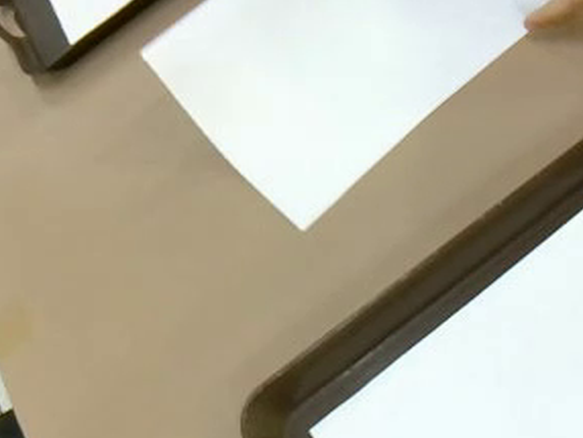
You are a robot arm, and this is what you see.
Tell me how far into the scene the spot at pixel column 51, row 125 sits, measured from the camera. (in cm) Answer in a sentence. Looking through the camera, the spot at pixel column 51, row 125 is about 71.2 cm away.
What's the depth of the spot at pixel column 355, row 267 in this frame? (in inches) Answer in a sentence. The distance between the lens and the spot at pixel column 355, row 267 is 20.9 in.
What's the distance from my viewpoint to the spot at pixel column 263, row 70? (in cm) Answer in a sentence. Seen from the camera, the spot at pixel column 263, row 70 lies at a depth of 64.7 cm.
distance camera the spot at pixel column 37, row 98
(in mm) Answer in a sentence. The z-distance from the camera to the spot at pixel column 37, row 98 is 741 mm.
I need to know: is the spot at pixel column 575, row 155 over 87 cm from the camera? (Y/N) N
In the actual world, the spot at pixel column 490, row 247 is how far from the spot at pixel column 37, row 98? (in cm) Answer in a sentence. The vector from the spot at pixel column 490, row 247 to the spot at pixel column 37, row 98 has a length of 49.8 cm.
